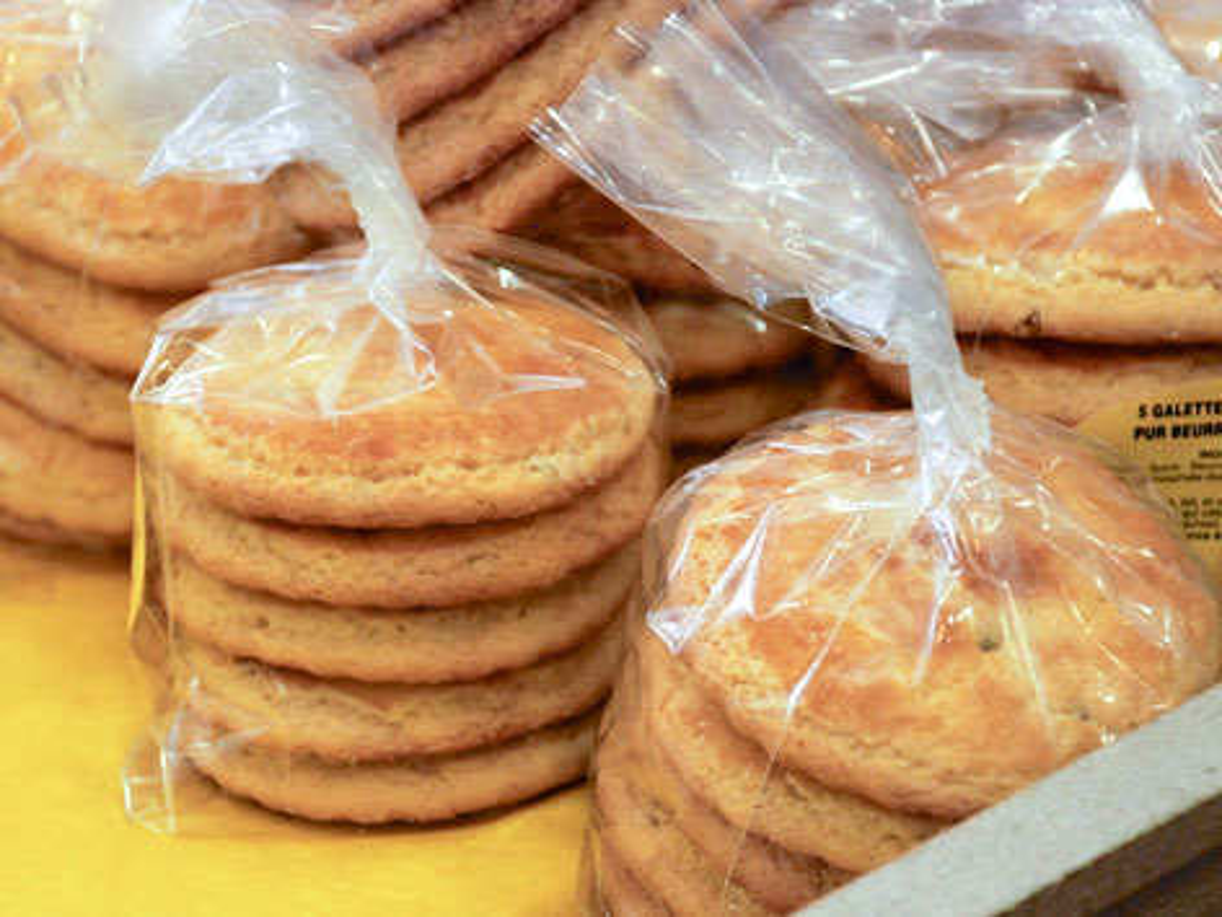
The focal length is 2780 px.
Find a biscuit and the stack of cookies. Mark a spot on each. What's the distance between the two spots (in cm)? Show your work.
Biscuit: pixel (415, 550), depth: about 55.2 cm
Stack of cookies: pixel (397, 550), depth: about 55.1 cm
Difference in the image plane: about 0.4 cm
Depth difference = 55.2 - 55.1 = 0.1 cm
Straight-line distance = sqrt(difference in the image plane^2 + depth difference^2) = sqrt(0.4^2 + 0.1^2) = 0.4 cm
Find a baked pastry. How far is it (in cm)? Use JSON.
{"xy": [418, 426], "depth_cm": 55.3}
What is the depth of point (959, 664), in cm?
49.1
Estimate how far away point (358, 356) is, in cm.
57.2
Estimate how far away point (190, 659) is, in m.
0.58
